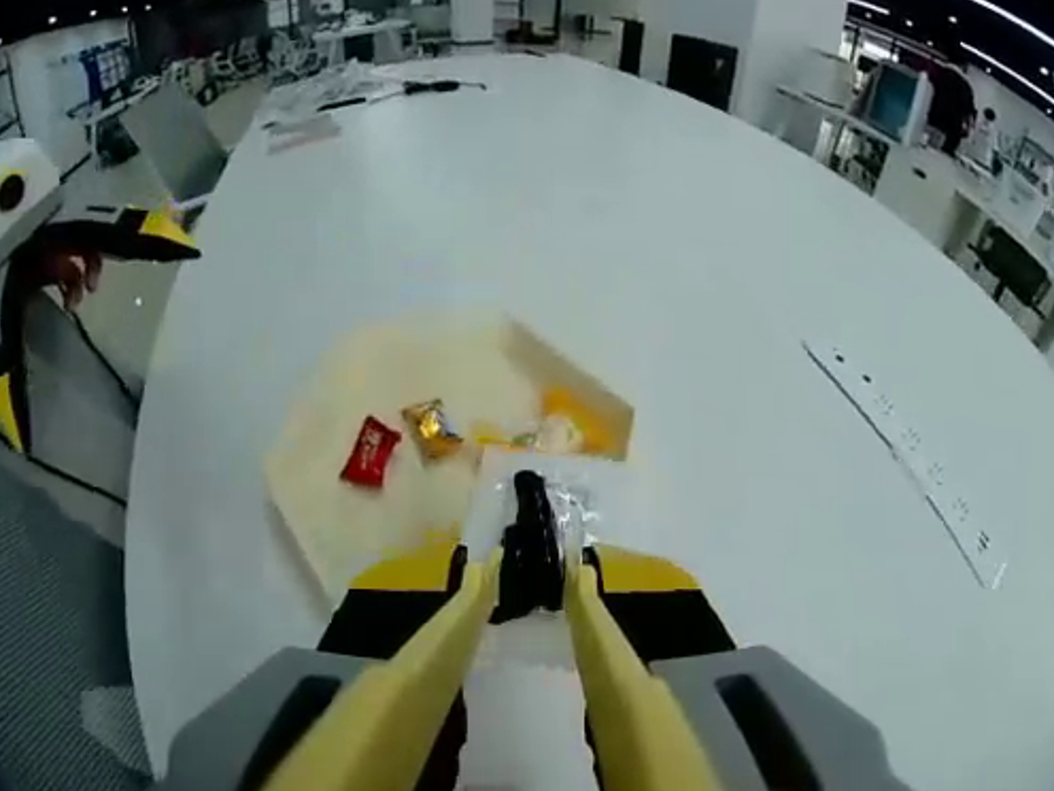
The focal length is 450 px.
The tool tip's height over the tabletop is 5 inches.
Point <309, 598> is 0 inches above the tabletop.
